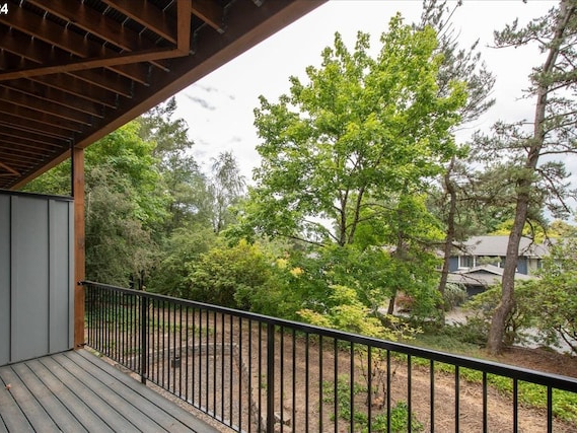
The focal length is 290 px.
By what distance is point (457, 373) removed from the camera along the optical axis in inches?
42.8

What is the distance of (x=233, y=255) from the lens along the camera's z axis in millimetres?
8634

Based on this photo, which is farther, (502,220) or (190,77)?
(502,220)

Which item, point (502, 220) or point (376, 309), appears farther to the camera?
point (502, 220)

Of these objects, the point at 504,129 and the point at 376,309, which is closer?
the point at 376,309

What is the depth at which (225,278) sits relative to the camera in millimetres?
8195

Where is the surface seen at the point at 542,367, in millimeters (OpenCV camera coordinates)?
(5649, 3372, 6622)

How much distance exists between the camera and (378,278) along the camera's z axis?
6.42 m

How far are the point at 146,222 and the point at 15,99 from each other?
6.94m

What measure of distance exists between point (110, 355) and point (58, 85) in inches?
106

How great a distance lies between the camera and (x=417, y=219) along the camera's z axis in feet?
22.0

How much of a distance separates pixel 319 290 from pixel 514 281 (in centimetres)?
584

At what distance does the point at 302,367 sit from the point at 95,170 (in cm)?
618

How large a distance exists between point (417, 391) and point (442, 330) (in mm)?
4699

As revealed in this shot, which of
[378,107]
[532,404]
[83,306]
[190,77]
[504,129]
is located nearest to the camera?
[190,77]

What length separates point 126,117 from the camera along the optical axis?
275 centimetres

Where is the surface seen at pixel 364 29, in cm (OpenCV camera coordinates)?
(180, -442, 701)

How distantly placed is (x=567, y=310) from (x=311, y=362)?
562 centimetres

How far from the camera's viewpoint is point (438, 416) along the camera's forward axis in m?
3.99

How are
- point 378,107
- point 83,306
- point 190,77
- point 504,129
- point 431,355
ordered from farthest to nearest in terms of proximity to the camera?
point 504,129 → point 378,107 → point 83,306 → point 190,77 → point 431,355

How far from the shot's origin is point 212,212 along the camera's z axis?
12.1m

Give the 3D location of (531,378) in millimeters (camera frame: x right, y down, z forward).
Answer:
(816, 544, 996)

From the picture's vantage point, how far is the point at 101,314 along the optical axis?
11.4ft
